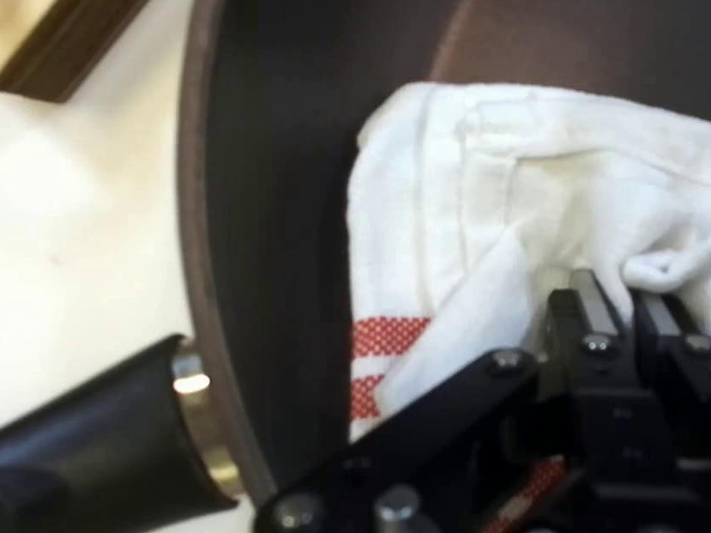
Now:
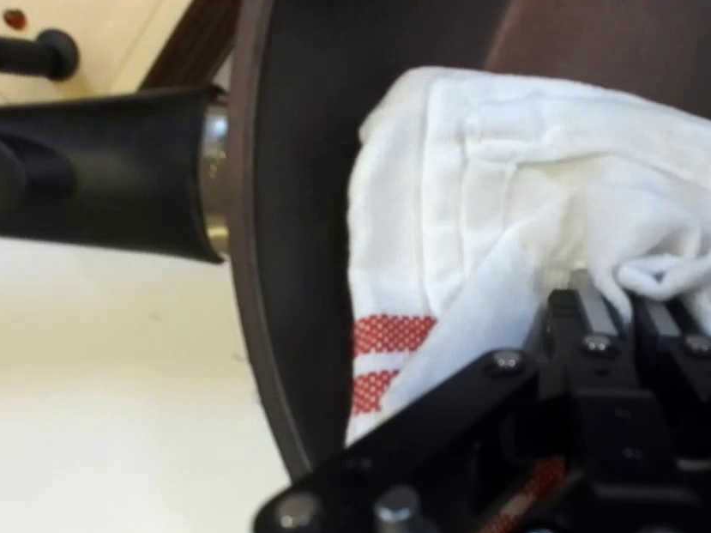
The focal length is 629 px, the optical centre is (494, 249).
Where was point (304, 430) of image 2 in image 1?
[231, 334]
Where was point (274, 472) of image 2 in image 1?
hidden
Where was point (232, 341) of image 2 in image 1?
[146, 289]
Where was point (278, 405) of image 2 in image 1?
[203, 303]
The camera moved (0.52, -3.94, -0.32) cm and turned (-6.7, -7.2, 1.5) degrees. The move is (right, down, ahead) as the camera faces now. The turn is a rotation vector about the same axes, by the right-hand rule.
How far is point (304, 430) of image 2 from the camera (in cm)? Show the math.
Match in image 1: (231, 334)
Lens distortion: small
With the camera's turn undone = (231, 334) rotated by (6.7, 7.2, -1.5) degrees = (323, 263)
Shift in y = 263 − 430 = -167 px
Pixels from centre = 263 − 249 = 14 px
Depth = (focal length × move down − pixels from centre × move ahead) ÷ shift = (629 × (-3.94) − 14 × (-0.32)) ÷ (-167) = (-2478.26 − (-4.48)) ÷ (-167) = -2473.78 ÷ (-167) = 14.8 cm
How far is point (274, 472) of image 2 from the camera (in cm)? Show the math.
Match in image 1: hidden, so can't triangulate
Depth ≈ 21.8 cm
